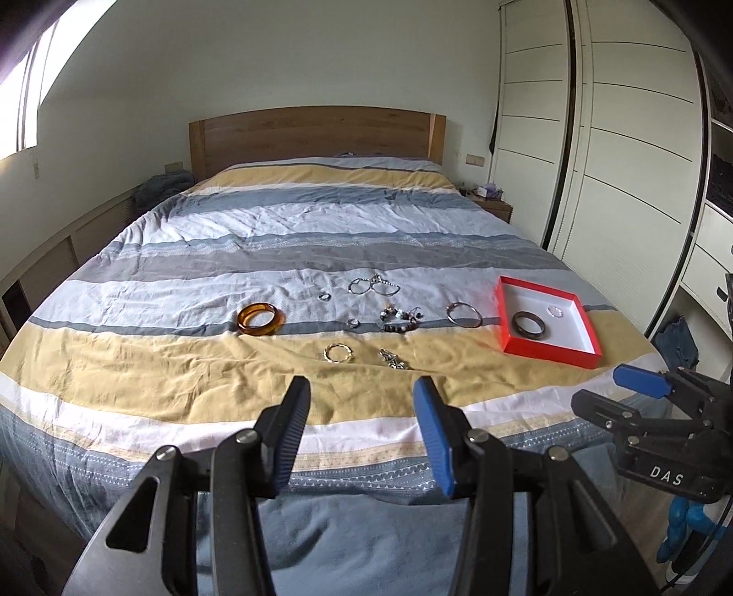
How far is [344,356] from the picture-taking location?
402 mm

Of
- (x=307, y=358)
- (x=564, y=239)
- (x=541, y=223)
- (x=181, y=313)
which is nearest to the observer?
(x=307, y=358)

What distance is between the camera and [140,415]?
27.1 centimetres

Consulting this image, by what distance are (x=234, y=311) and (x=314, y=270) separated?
0.200m

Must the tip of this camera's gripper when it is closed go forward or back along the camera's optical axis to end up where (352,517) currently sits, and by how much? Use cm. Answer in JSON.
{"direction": "forward", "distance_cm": 6.3}

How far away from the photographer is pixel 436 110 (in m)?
1.658

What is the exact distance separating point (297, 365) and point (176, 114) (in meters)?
2.160

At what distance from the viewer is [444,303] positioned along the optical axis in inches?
20.71

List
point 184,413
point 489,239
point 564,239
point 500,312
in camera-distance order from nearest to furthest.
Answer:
point 184,413
point 500,312
point 489,239
point 564,239

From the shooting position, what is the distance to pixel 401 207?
1.087 metres

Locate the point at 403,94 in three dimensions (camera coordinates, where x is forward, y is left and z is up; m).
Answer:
(1.566, -0.289, 1.526)

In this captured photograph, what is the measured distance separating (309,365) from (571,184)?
5.696ft

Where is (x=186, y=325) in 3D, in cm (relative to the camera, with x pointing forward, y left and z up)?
(43.0, 31.4, -3.0)

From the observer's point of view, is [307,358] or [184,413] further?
[307,358]

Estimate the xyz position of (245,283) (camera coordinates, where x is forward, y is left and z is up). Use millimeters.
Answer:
(544, 243, 51)

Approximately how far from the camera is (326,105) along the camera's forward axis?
155.3cm

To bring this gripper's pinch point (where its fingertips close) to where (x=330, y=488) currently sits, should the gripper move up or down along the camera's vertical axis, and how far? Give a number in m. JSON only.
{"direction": "down", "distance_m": 0.140}

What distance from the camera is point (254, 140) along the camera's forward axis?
1.575 meters

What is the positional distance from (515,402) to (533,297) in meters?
0.317

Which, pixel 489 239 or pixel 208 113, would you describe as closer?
pixel 489 239

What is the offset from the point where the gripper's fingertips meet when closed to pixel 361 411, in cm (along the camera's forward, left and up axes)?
(19.7, 0.1, -9.0)

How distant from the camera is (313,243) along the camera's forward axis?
74.2cm

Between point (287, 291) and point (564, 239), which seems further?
point (564, 239)

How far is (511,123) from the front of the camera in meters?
1.567

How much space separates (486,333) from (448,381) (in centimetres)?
14.2

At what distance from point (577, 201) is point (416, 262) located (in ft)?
4.321

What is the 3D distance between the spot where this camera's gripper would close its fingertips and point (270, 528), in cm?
18.5
